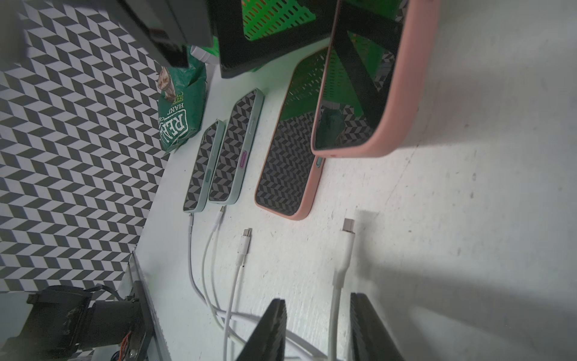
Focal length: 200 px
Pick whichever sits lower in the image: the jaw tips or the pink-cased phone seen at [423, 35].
The jaw tips.
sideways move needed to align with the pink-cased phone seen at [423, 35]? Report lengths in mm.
Right by 30 millimetres.
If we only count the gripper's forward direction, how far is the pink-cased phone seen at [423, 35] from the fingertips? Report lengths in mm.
6 millimetres.
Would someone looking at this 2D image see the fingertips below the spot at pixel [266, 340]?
No.
